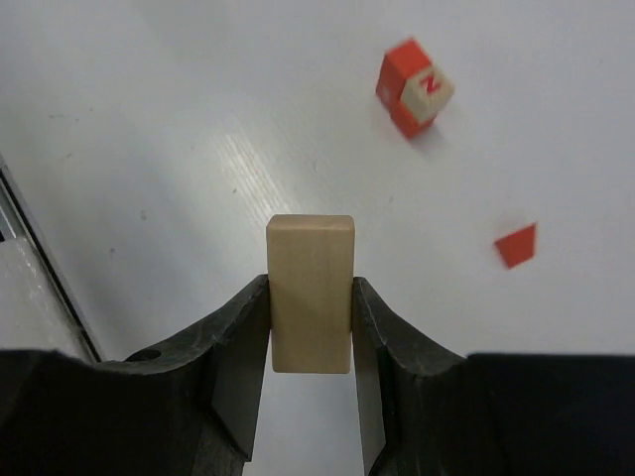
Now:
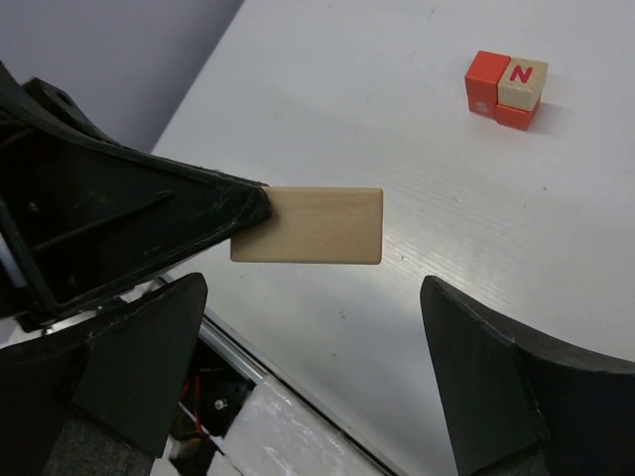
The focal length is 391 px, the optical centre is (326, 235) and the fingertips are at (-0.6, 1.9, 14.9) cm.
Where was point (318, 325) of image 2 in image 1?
[112, 213]
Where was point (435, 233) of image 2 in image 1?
[277, 185]
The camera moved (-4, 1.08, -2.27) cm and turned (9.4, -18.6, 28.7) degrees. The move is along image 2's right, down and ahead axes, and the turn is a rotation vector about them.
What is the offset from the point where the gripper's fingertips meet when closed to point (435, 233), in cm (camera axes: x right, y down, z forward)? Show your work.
Match in image 1: (277, 185)
Lens distortion: small
Corrected for the turn = (277, 185) rotated by (-9.4, 18.6, -28.7) degrees = (398, 245)
Disparity in x = 398 - 435 = -37 px
Pixels from centre = 398 - 326 = 72 px
Depth = (focal length * move right - pixels from centre * move ahead) / disparity = (391 * (-4) - 72 * (-2.27)) / (-37) = (-1564 - (-163.44)) / (-37) = -1400.56 / (-37) = 37.9 cm
Right of the camera = (x - centre x) * depth / focal length = (435 - 326) * 37.9 / 391 = 10.6 cm
Down from the camera = (y - centre y) * depth / focal length = (233 - 235) * 37.9 / 391 = -0.2 cm
Offset = (right, down, depth) - fingertips = (10.6, -0.2, 37.9) - (-0.6, 1.9, 14.9) = (11.2, -2.1, 23.0) cm
Between the fingers? no
